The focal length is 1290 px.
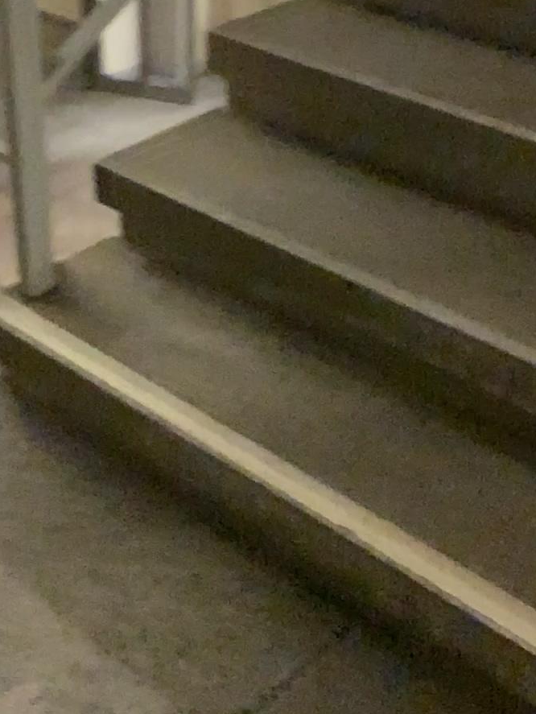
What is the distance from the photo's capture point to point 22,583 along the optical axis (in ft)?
5.97

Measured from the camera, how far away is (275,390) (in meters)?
1.94

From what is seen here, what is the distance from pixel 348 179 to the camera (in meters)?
2.18

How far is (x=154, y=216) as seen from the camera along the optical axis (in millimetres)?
2166

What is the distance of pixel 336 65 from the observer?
2165mm

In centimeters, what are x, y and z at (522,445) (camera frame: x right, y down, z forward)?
(35, 12, 185)

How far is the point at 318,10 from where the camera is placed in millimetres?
2439

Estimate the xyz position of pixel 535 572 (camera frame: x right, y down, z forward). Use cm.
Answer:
(33, 26, 165)

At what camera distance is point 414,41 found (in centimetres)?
229

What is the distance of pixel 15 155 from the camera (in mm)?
1996

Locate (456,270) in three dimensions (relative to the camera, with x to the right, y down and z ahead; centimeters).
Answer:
(28, -13, 193)

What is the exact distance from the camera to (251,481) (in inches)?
70.7
